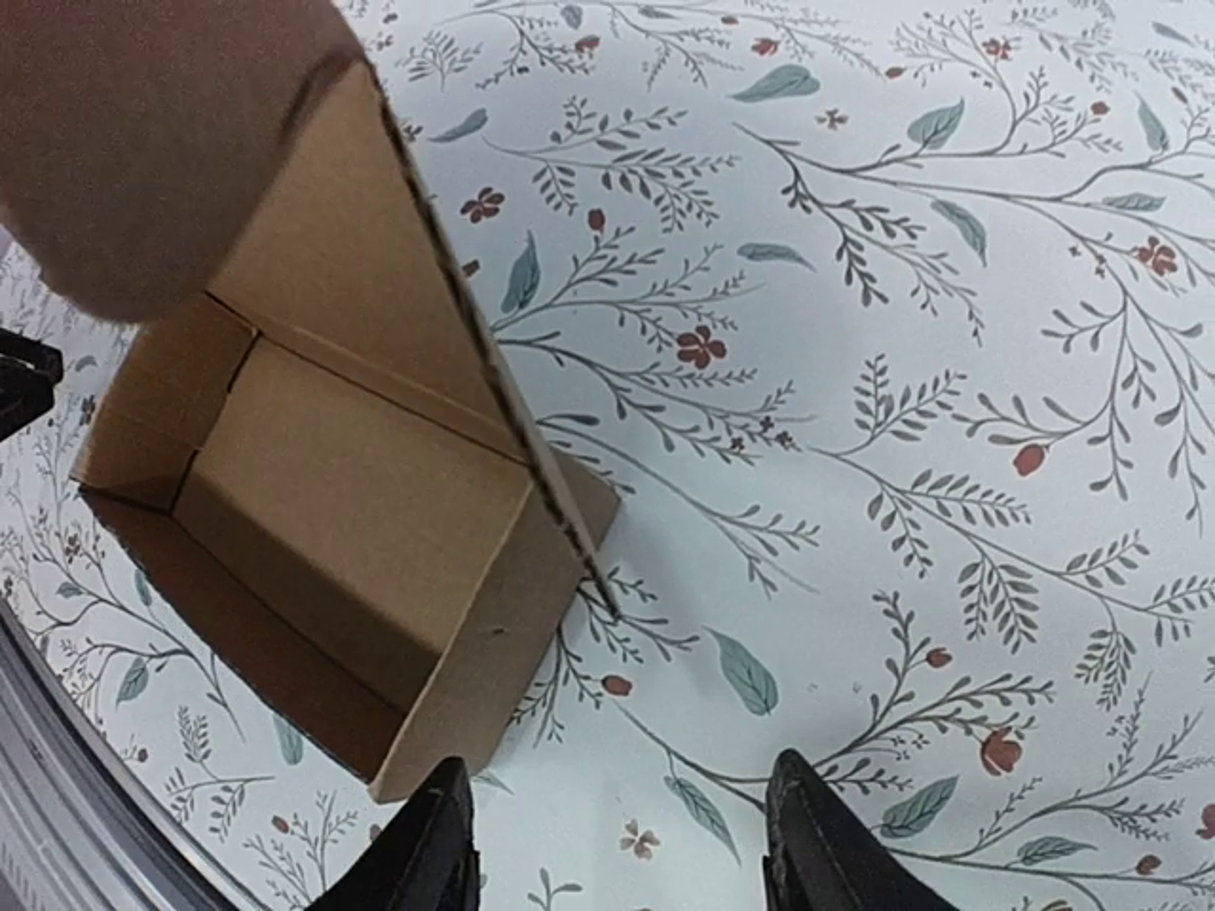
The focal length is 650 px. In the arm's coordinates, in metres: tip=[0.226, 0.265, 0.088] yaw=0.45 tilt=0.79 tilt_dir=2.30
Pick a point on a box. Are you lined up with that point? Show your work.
Box: pixel (317, 464)
Where the gripper would land if it went straight down: (690, 732)
Offset right in the image ≈ -0.127 m
Offset up in the image ≈ 0.086 m
Image right, in the arm's axes = (cos(yaw), sin(yaw)) = (cos(0.45), sin(0.45)) = (0.900, 0.435)
Image up, in the arm's axes = (-sin(yaw), cos(yaw)) = (-0.435, 0.900)
Move = offset right × image right + offset up × image up = -0.127 × (0.900, 0.435) + 0.086 × (-0.435, 0.900) = (-0.152, 0.022) m
New position = tip + move = (0.226, 0.265) + (-0.152, 0.022) = (0.074, 0.287) m
Distance to move = √((-0.152)² + 0.022²) = 0.154 m
Lined up (within 0.02 m)? 0.154 ≥ 0.02, so no
